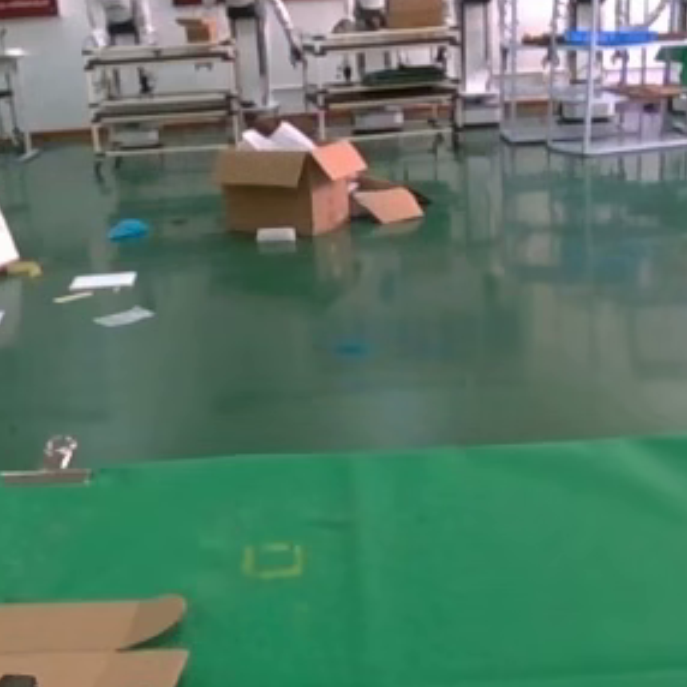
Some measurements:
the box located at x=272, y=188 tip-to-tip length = 0.59 metres
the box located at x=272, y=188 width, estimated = 0.35 metres
